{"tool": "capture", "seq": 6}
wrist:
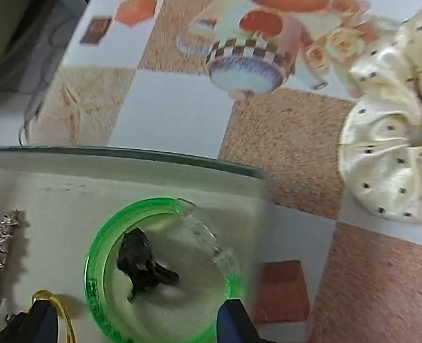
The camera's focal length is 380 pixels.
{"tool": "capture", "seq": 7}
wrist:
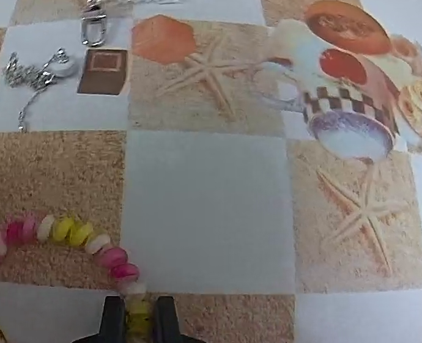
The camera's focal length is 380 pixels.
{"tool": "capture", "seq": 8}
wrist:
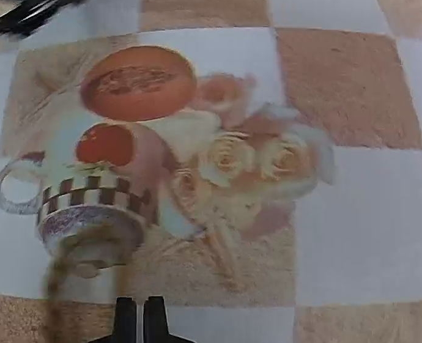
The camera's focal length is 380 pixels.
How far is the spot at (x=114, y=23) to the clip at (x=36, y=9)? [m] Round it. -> 0.04
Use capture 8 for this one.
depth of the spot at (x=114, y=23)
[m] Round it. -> 0.18
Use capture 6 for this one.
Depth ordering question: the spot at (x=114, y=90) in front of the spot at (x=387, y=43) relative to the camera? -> no
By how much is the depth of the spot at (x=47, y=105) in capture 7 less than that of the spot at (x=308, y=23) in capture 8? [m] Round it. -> 0.03
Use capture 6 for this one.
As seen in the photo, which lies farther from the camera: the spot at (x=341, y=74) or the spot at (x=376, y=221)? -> spot at (x=341, y=74)
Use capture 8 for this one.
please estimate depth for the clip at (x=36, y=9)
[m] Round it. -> 0.17
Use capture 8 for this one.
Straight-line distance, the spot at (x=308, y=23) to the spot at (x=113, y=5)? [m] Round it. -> 0.10
